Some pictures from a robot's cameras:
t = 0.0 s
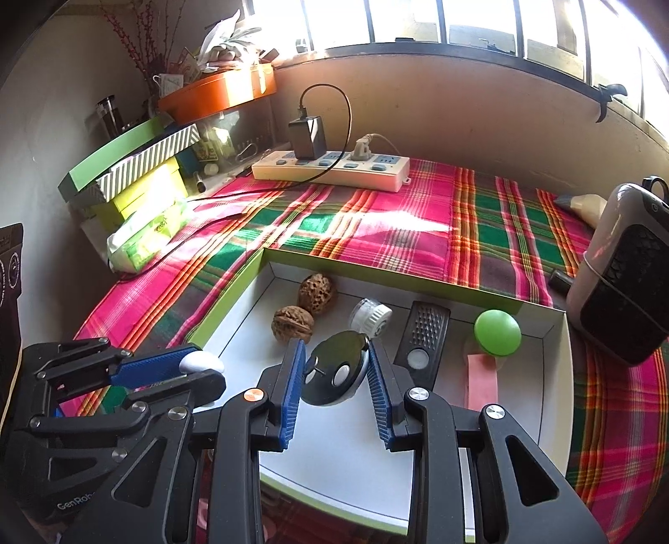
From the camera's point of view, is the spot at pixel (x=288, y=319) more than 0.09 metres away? yep
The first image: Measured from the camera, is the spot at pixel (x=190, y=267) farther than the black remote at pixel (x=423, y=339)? yep
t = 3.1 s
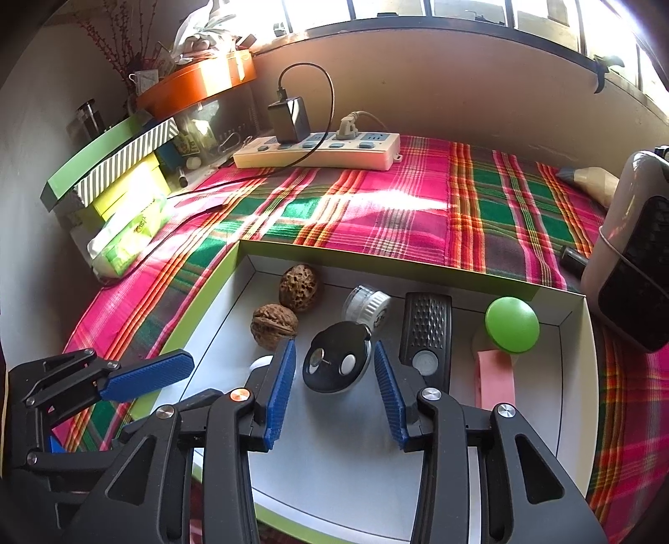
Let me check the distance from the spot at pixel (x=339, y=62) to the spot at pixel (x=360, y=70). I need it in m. 0.045 metres
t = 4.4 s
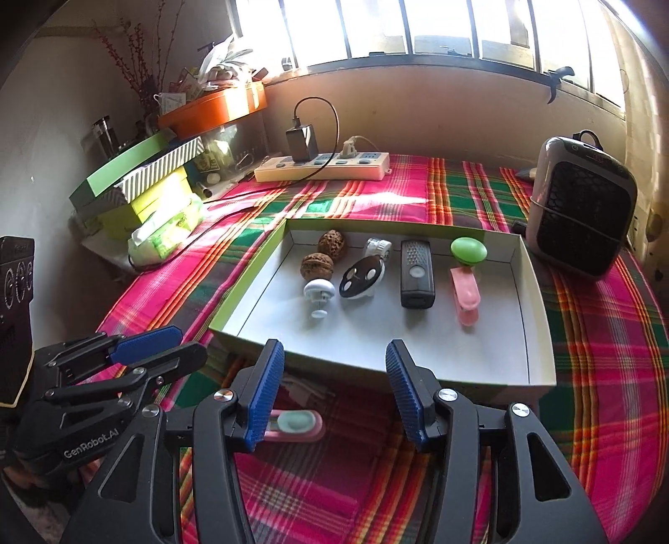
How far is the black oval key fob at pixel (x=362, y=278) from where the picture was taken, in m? 0.203 metres
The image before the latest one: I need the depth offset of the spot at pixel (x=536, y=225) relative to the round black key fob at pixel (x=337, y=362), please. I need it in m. 0.070 metres
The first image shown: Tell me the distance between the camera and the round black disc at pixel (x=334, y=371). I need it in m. 0.107 metres
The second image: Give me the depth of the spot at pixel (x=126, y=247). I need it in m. 0.244 metres
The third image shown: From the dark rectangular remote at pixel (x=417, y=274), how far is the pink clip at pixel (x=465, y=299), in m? 0.043 metres
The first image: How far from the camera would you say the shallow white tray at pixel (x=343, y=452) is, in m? 0.124 metres
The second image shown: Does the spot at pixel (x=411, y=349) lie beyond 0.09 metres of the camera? yep
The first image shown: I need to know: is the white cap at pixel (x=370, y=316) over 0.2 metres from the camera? nope
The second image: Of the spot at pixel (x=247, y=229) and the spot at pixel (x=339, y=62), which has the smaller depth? the spot at pixel (x=247, y=229)
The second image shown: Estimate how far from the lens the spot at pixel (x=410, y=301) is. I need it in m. 0.135 metres
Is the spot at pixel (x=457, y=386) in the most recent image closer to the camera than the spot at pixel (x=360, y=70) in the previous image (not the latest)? yep
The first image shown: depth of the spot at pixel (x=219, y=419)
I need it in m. 0.065 metres
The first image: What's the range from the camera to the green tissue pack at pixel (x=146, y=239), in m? 0.274 metres
